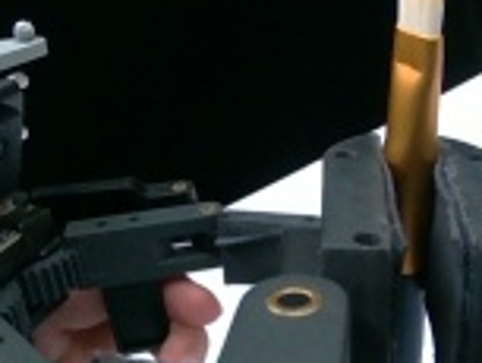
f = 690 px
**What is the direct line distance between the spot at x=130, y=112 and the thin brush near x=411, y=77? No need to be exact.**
108 cm

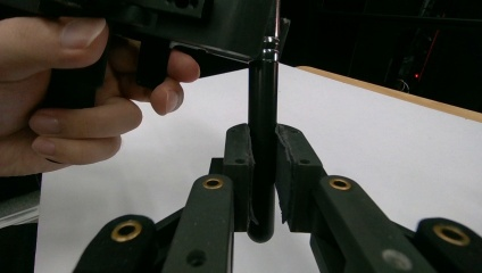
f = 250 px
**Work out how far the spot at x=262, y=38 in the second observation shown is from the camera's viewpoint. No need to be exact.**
9 cm

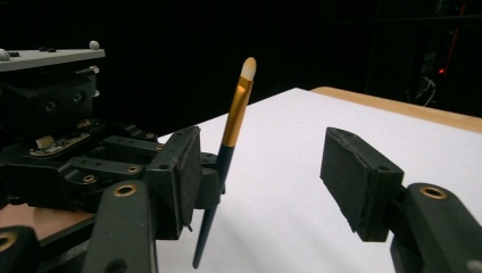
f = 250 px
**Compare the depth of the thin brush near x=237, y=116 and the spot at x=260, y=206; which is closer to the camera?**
the thin brush near x=237, y=116

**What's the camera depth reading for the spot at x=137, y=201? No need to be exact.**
6 cm

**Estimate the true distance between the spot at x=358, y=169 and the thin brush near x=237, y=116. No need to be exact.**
6 cm

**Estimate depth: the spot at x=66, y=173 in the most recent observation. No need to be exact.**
13 cm

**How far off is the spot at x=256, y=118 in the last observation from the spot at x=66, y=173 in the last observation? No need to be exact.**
41 cm

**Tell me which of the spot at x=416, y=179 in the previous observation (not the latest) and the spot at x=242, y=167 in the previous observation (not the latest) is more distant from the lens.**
the spot at x=416, y=179 in the previous observation (not the latest)

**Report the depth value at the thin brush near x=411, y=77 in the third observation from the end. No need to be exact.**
10 cm

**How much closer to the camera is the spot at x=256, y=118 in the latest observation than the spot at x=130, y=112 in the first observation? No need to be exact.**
64 cm

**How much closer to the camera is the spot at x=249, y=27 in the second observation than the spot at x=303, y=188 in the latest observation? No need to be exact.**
22 cm

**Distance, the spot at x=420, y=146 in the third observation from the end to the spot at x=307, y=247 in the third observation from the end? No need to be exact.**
10 cm

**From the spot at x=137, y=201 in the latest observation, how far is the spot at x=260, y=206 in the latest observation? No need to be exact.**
24 cm

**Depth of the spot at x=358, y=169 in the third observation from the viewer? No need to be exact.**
7 cm

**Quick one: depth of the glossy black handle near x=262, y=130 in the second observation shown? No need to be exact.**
9 cm

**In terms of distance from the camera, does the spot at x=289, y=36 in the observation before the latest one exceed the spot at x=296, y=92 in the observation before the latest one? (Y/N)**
Y

